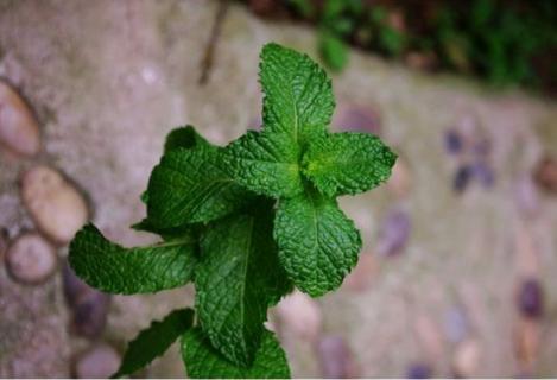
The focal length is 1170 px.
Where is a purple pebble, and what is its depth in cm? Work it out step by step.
Position in the image: (531, 298)
Edges: (530, 279), (532, 317)
Span in pixels = √((532 − 530)² + (317 − 279)²) = 38 px
Real span ≈ 2.5 cm
Distance = focal length × real span ÷ span in pixels = 1170 × 2.5 ÷ 38 = 77.0 cm
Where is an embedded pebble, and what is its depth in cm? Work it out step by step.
Position in the image: (54, 203)
Edges: (31, 169), (74, 234)
Span in pixels = √((74 − 31)² + (234 − 169)²) = 78 px
Real span ≈ 3.9 cm
Distance = focal length × real span ÷ span in pixels = 1170 × 3.9 ÷ 78 = 58.5 cm
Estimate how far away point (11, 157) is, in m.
0.58
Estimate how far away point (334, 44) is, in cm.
70.0
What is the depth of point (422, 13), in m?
0.77
